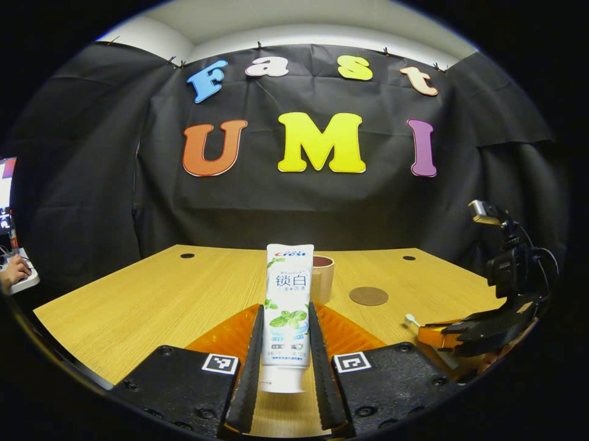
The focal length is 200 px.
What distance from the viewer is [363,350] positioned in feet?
0.236

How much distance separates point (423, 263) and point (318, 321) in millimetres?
638

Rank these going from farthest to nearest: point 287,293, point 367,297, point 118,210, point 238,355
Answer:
point 118,210
point 367,297
point 287,293
point 238,355

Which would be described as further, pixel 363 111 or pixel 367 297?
pixel 363 111

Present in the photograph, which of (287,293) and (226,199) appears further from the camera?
(226,199)

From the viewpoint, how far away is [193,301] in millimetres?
320

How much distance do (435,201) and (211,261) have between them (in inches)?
36.74

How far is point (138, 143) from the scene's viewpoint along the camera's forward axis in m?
0.607

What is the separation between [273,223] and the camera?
0.727 meters

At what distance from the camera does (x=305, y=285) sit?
0.424 ft

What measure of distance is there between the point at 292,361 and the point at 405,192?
0.789 meters

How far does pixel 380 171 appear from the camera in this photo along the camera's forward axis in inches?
26.84

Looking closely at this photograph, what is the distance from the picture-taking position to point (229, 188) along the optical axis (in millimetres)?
710

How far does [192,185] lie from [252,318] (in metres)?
0.746

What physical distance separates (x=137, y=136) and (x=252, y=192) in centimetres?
64.6

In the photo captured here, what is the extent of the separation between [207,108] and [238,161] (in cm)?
35.8

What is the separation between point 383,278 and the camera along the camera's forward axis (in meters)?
0.464

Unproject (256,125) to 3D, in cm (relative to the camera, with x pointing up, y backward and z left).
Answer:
(43.5, -69.0, 14.9)

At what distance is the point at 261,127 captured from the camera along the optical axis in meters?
0.690

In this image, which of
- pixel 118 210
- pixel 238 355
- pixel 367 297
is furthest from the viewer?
pixel 118 210

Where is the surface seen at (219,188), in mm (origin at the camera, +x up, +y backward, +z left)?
(143, -710, 287)

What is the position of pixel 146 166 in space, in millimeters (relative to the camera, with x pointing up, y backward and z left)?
(272, -643, 638)

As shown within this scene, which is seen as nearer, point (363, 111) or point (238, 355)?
point (238, 355)
